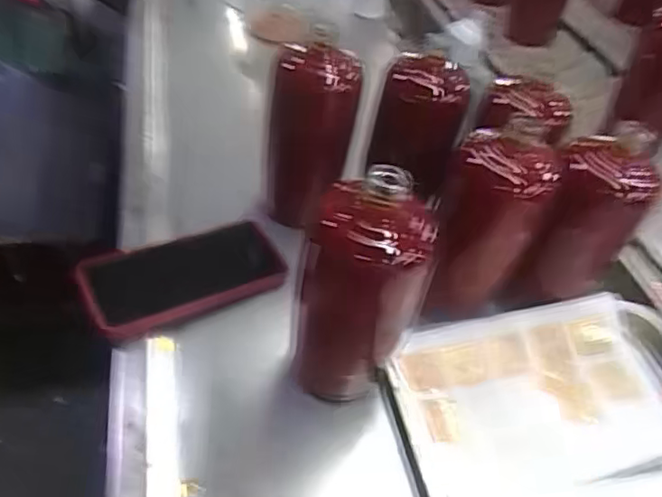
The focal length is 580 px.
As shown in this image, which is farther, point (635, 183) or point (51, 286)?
point (51, 286)

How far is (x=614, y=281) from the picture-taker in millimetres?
521

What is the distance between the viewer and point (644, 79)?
687 millimetres

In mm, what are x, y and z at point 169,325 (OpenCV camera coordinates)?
(-133, 63, 471)

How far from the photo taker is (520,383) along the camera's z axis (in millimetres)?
471

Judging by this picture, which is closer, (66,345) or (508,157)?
(508,157)

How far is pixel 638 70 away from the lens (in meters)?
0.69

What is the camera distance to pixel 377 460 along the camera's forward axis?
0.62 m

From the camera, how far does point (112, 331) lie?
1.449 ft

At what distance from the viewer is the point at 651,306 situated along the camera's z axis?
0.53 m

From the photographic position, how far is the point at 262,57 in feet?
2.99

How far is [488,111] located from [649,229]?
25.4cm

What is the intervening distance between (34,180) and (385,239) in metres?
1.10

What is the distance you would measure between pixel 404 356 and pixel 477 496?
112 millimetres

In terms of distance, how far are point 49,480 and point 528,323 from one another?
40.26 inches

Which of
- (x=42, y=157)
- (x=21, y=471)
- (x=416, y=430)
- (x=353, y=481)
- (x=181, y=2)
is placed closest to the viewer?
(x=416, y=430)

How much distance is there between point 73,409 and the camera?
115.3 centimetres

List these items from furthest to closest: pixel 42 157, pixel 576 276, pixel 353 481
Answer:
pixel 42 157 → pixel 353 481 → pixel 576 276

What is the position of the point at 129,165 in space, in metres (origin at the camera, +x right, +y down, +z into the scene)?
(-0.420, -0.172, 1.192)

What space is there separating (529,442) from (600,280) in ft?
0.54

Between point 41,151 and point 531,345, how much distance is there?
1.15 meters

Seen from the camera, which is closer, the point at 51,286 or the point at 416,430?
the point at 416,430

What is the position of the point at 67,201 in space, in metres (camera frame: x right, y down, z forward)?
(-0.554, -0.100, 1.200)
